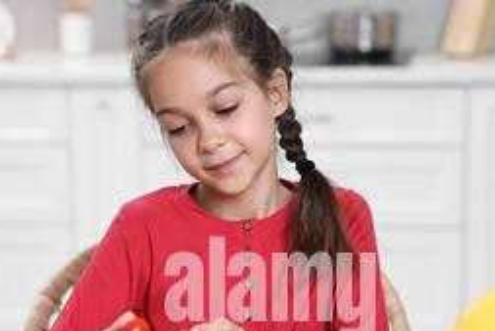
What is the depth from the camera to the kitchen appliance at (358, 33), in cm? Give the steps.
Edge pixels: (327, 36), (397, 36)
True span across the line of sight ≈ 20.2 cm
Span in pixels = 397 - 327 = 70 px
Focal length ≈ 1440 px
Distance = focal length * true span / span in pixels = 1440 * 20.2 / 70 = 415.5 cm
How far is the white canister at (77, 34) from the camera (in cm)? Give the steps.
Edge pixels: (75, 12), (75, 56)
True span across the line of sight ≈ 12.8 cm
Span in pixels = 56 - 12 = 44 px
Distance = focal length * true span / span in pixels = 1440 * 12.8 / 44 = 418.9 cm
